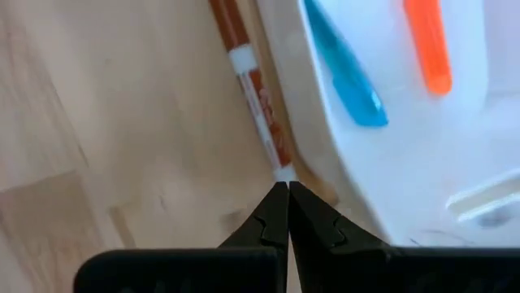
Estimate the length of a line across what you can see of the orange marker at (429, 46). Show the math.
Real size ~ 1.7 cm
Endpoints: (416, 49), (446, 44)
Size in pixels = sqrt((446 - 416)**2 + (49 - 44)**2) = 30 px
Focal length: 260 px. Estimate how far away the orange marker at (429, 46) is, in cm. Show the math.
Depth = focal length * real size / size in pixels = 260 * 1.7 / 30 = 14.7 cm
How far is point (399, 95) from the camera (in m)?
0.145
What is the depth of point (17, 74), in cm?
10.8
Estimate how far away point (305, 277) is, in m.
0.079
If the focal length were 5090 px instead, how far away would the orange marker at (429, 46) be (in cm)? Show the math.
Depth = focal length * real size / size in pixels = 5090 * 1.7 / 30 = 288.4 cm
